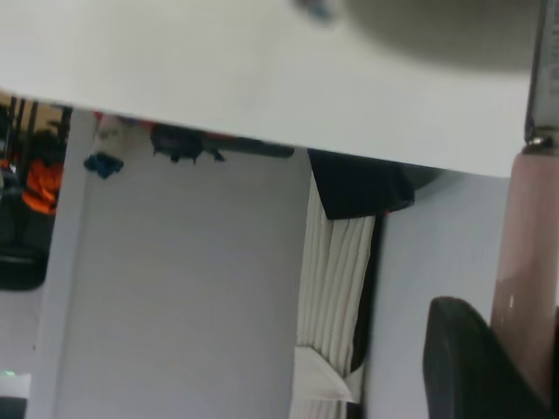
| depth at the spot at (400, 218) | 36.8 inches |
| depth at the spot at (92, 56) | 15.6 inches |
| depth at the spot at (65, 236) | 44.1 inches |
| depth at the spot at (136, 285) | 44.5 inches |
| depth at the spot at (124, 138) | 44.0 inches |
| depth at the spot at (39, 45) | 15.5 inches |
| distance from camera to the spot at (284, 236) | 46.1 inches |
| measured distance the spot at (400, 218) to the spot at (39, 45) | 26.5 inches |
